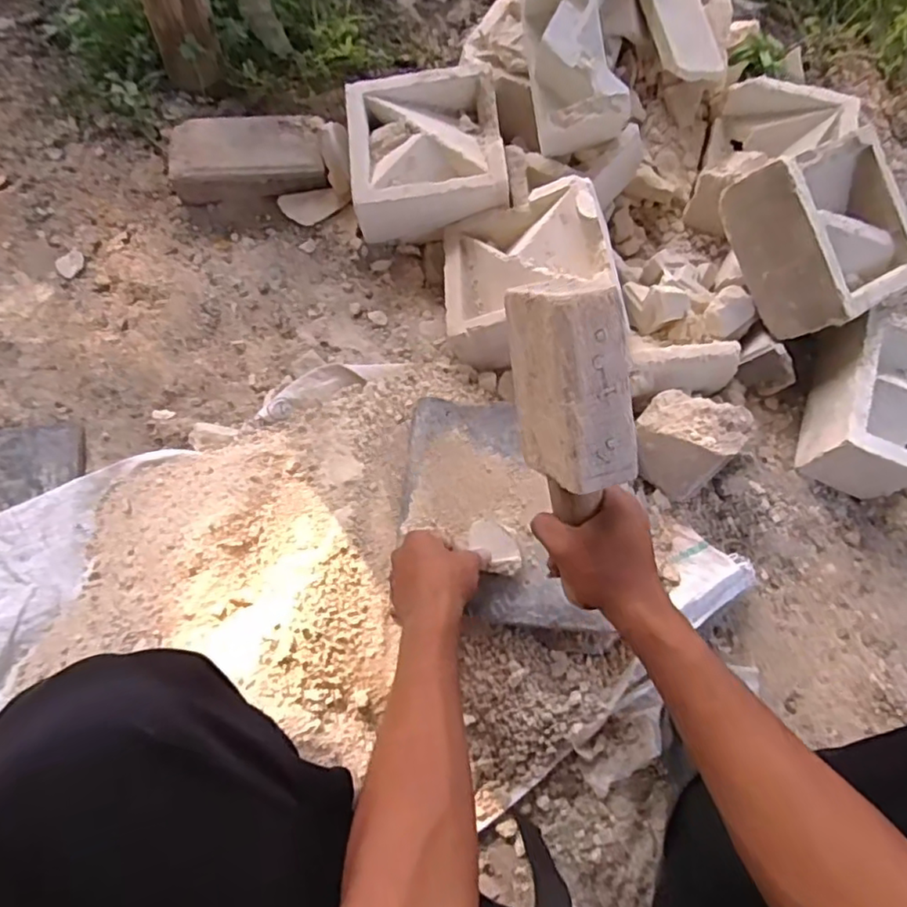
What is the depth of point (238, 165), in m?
0.844
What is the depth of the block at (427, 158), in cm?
83.3
